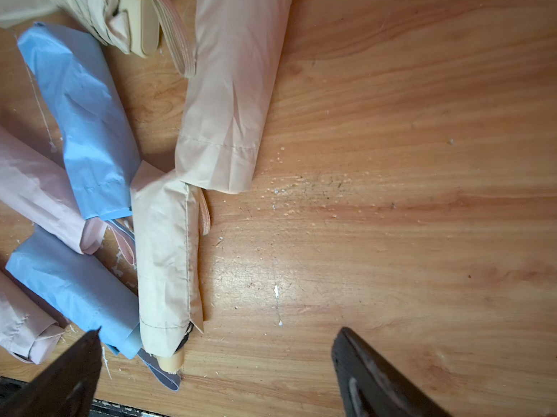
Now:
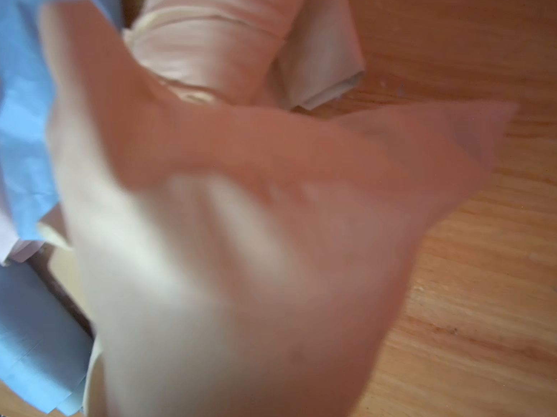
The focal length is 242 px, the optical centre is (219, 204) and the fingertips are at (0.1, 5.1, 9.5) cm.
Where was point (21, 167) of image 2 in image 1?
[78, 175]
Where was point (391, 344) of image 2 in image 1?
[351, 234]
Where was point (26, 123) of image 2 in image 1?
[78, 151]
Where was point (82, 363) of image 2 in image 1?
[137, 313]
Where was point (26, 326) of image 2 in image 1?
[98, 290]
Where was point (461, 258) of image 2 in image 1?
[365, 146]
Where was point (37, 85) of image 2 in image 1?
[79, 128]
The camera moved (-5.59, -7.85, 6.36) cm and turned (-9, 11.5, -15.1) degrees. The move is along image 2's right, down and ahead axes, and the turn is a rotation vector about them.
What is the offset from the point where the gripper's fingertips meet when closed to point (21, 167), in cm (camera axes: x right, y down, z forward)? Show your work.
Match in image 1: (78, 175)
Lens distortion: small
Without the rotation = (78, 175) rotated by (9, -11.5, 15.1) degrees = (16, 77)
Disparity in y = 77 - 167 = -90 px
Pixels from centre = 77 - 204 = -127 px
Depth = (focal length * move down - pixels from centre * move ahead) / disparity = (242 * (-7.85) - (-127) * 6.36) / (-90) = (-1899.7 - (-807.72)) / (-90) = -1091.98 / (-90) = 12.1 cm
Right of the camera = (x - centre x) * depth / focal length = (21 - 219) * 12.1 / 242 = -9.9 cm
Down from the camera = (y - centre y) * depth / focal length = (167 - 204) * 12.1 / 242 = -1.8 cm
Offset = (right, down, depth) - fingertips = (-9.9, -1.8, 12.1) - (0.1, 5.1, 9.5) = (-10.0, -6.9, 2.6) cm
Is that point where the fingertips would close? no
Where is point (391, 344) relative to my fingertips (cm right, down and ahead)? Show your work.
Match in image 1: (351, 234)
Lens distortion: small
Without the rotation = (351, 234) rotated by (9, -11.5, 15.1) degrees = (286, 219)
Disparity in y = 219 - 344 = -125 px
Pixels from centre = 219 - 204 = 15 px
Depth = (focal length * move down - pixels from centre * move ahead) / disparity = (242 * (-7.85) - 15 * 6.36) / (-125) = (-1899.7 - 95.4) / (-125) = -1995.1 / (-125) = 16.0 cm
Right of the camera ~ 11.5 cm
Down from the camera ~ 8.7 cm
Offset = (right, down, depth) - fingertips = (11.5, 8.7, 16.0) - (0.1, 5.1, 9.5) = (11.4, 3.6, 6.5) cm
Is that point where the fingertips would close? no
